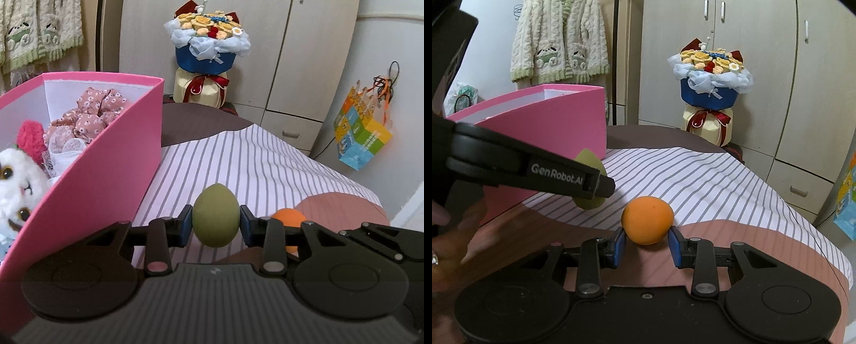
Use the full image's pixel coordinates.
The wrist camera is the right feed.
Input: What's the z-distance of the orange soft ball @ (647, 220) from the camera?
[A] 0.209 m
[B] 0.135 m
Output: B
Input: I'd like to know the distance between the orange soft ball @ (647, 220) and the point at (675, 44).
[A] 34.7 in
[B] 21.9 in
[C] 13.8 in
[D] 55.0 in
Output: A
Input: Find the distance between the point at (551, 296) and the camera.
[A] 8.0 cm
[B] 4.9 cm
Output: B
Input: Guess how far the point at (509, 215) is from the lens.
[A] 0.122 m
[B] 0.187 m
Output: B
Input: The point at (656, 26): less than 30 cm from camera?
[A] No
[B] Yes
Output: A
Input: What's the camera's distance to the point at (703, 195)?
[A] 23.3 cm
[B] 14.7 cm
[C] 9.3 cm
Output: A
